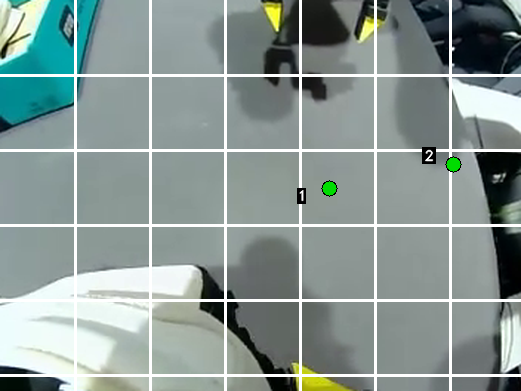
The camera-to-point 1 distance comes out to thirty-nine centimetres.
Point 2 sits forty-two centimetres from the camera.
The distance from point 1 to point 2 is twenty-two centimetres.
